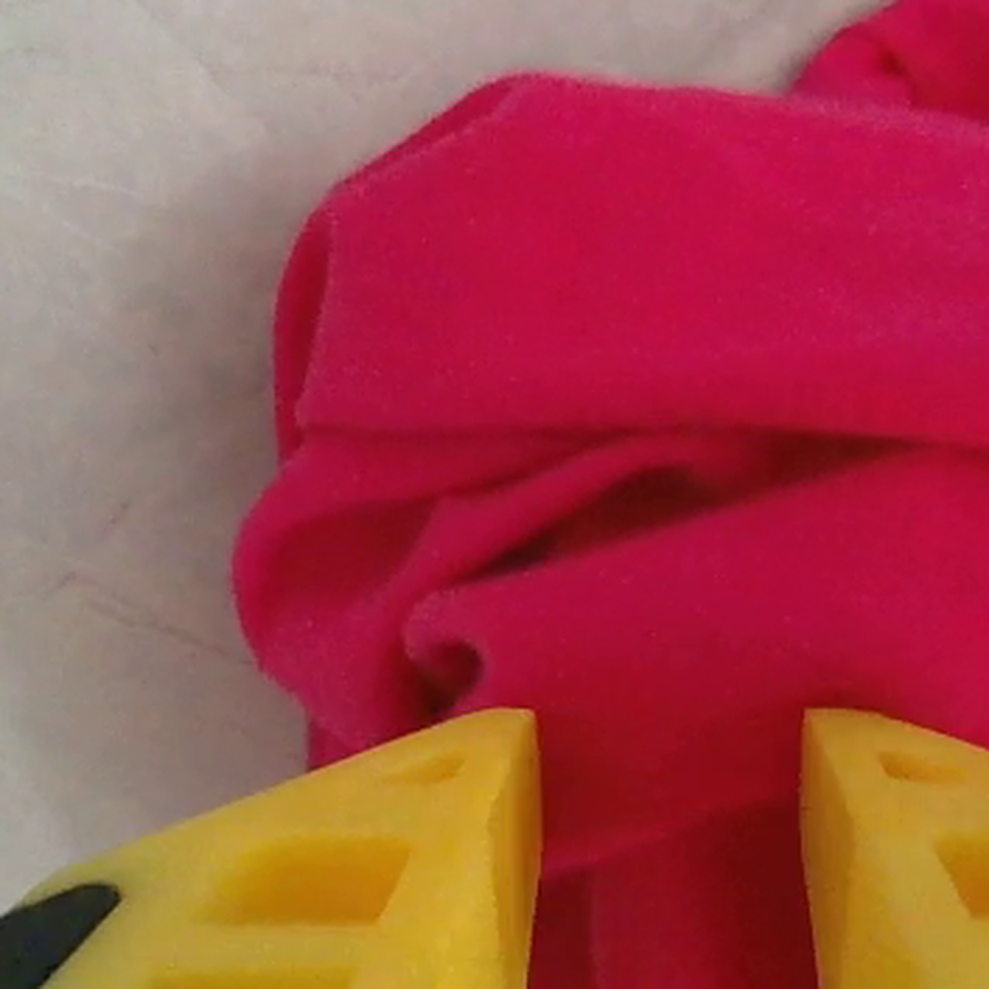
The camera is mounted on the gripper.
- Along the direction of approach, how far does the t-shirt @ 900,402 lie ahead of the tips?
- 0.015 metres.
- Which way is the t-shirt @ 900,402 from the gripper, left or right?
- Right.
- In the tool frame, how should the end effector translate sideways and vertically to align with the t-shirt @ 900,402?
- 0.020 metres right, then 0.027 metres up.
